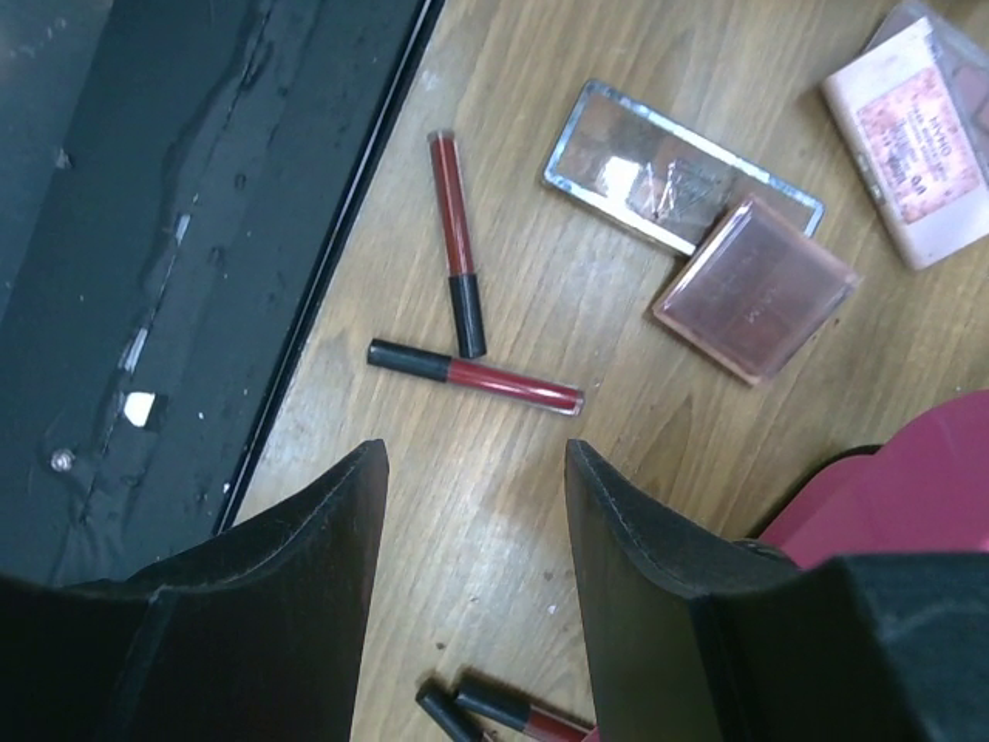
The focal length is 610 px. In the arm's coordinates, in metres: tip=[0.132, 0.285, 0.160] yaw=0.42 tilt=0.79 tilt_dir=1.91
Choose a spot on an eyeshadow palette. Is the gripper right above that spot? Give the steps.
Eyeshadow palette: pixel (626, 161)
Spot straight below the gripper: (461, 390)
Error right in the image ≈ 0.079 m
Error up in the image ≈ 0.107 m
Image right, in the arm's axes = (cos(yaw), sin(yaw)) = (cos(0.42), sin(0.42)) = (0.913, 0.408)
Image up, in the arm's axes = (-sin(yaw), cos(yaw)) = (-0.408, 0.913)
Move = error right × image right + error up × image up = 0.079 × (0.913, 0.408) + 0.107 × (-0.408, 0.913) = (0.028, 0.130) m
Target = tip + move = (0.132, 0.285) + (0.028, 0.130) = (0.160, 0.415) m
Length of the move = √(0.028² + 0.130²) = 0.133 m
Lined up (within 0.02 m)? 0.133 ≥ 0.02, so no
